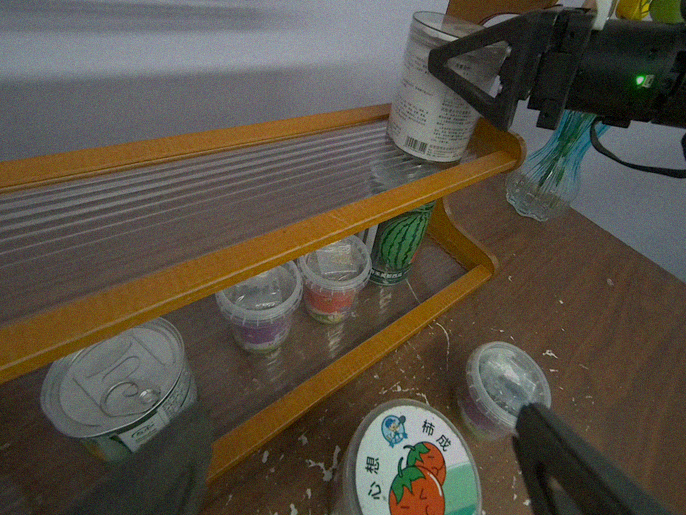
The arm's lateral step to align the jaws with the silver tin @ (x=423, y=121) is 5.6 cm to the right.
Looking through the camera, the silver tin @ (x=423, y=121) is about 28.0 cm away.
